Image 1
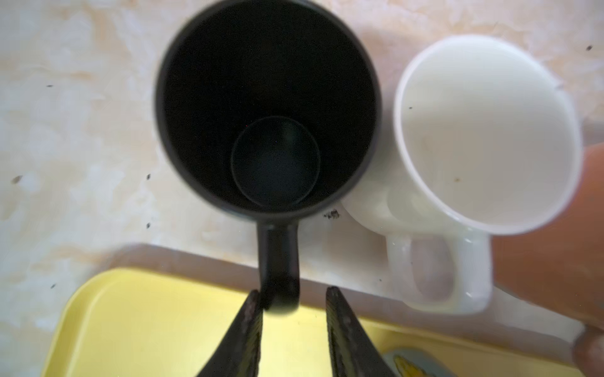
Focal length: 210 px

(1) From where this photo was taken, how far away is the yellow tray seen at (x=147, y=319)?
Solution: 14.3 cm
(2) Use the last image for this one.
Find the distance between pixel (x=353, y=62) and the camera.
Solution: 8.4 cm
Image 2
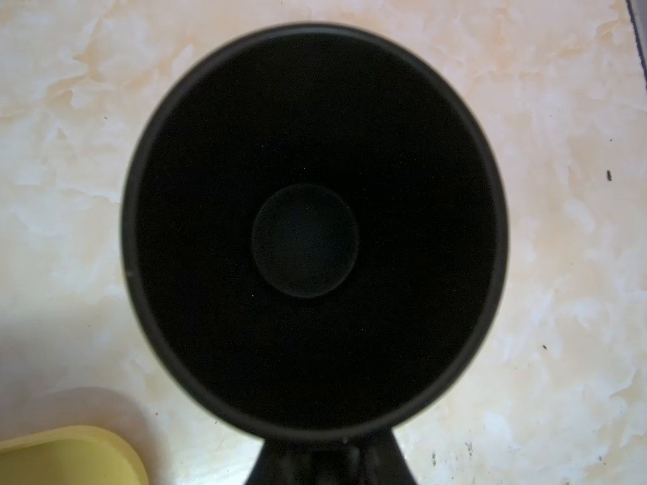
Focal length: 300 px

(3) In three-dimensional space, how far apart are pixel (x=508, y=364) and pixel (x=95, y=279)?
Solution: 23.7 cm
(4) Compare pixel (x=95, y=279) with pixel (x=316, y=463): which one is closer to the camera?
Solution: pixel (x=316, y=463)
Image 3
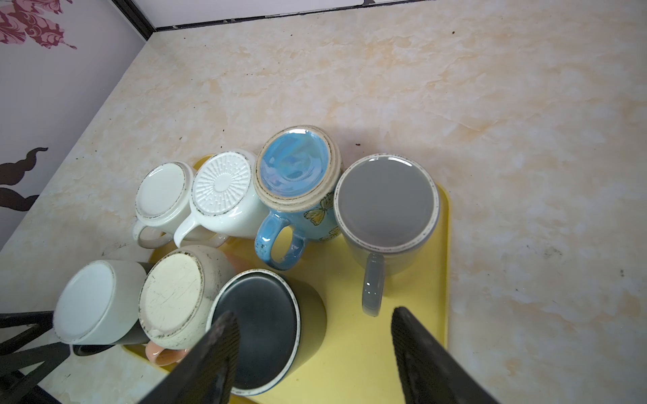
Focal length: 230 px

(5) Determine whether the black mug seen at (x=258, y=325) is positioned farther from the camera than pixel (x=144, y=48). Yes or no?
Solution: no
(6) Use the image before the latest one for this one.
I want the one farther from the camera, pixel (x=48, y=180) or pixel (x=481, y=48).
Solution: pixel (x=481, y=48)
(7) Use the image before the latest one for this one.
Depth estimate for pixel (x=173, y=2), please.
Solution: 16.6 cm
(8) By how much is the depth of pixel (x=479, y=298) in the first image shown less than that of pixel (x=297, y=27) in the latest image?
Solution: 38.9 cm
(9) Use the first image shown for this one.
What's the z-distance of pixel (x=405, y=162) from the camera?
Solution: 8.2 cm
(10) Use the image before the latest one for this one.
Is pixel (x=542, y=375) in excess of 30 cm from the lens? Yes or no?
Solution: no
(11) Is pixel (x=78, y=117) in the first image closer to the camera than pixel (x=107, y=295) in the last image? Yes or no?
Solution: yes
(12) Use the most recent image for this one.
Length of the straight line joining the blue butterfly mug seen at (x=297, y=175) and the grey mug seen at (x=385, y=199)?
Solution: 7.5 cm
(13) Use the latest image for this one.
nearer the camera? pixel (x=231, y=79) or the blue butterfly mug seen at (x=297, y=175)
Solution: the blue butterfly mug seen at (x=297, y=175)
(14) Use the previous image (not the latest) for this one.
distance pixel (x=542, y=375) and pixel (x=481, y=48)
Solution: 19.9 cm
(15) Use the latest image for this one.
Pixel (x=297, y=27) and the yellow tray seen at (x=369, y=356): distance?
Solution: 55.0 cm
